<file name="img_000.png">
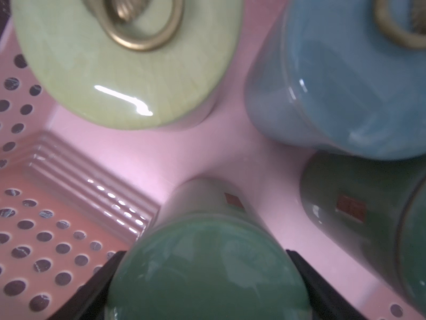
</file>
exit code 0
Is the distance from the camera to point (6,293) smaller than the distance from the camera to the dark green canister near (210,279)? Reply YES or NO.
NO
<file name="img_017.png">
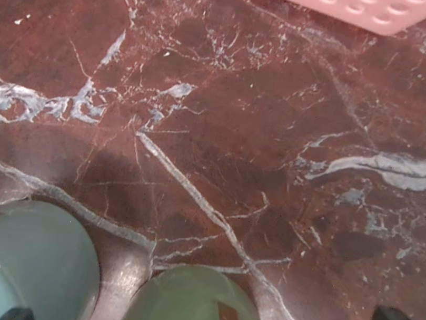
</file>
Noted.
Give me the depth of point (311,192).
8.1 inches
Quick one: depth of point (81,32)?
7.8 inches
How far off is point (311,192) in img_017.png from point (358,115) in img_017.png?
2.0 inches
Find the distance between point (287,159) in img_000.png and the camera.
6.0 inches
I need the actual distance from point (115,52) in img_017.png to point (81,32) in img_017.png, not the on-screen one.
0.9 inches
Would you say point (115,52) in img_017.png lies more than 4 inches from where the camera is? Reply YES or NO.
YES
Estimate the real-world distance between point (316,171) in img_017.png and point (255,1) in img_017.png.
3.8 inches
